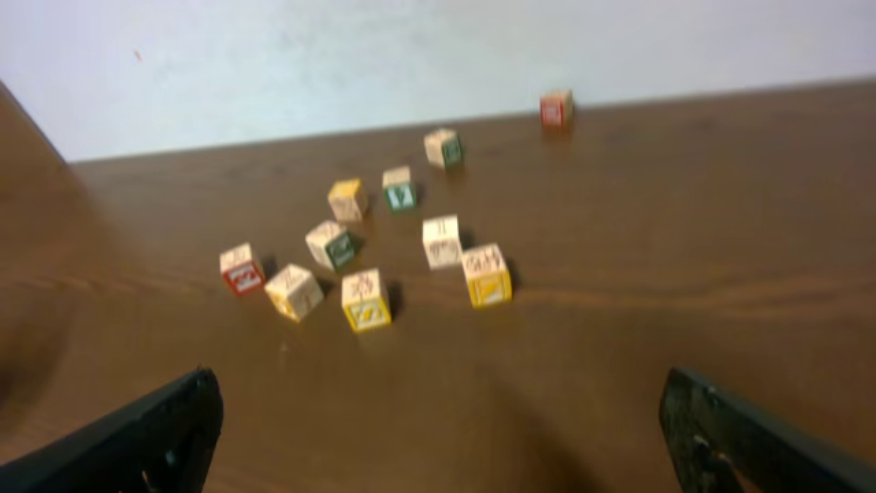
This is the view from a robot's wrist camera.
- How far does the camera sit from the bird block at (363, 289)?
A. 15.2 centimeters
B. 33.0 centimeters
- B
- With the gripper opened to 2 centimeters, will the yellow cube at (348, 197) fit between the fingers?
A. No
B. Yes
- A
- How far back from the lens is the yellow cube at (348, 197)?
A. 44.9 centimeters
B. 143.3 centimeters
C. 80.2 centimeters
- A
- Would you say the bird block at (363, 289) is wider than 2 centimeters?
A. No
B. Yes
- B
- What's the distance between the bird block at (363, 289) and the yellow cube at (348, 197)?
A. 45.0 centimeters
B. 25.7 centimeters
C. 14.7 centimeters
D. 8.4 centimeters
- C
